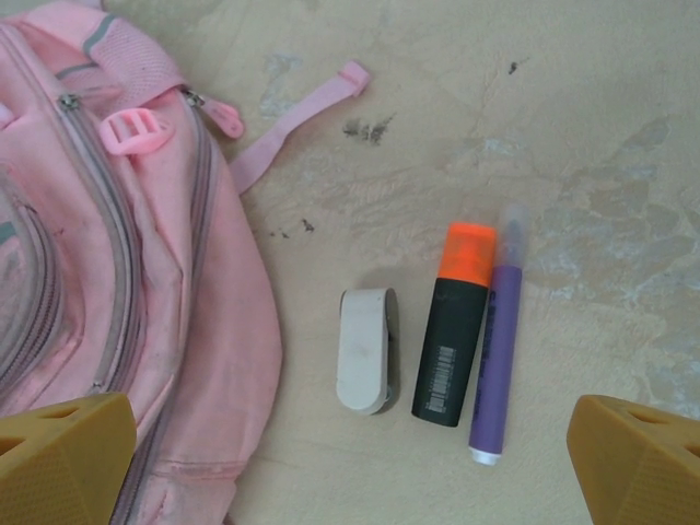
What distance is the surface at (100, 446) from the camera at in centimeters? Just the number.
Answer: 8.4
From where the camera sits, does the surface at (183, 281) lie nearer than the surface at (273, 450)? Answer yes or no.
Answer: yes
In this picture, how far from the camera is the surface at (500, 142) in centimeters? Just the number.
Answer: 25.8
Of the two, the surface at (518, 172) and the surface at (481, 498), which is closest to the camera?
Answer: surface at (481, 498)
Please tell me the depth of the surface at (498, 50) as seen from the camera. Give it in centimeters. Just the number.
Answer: 27.6
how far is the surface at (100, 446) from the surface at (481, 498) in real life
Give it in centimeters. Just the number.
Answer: 18.8
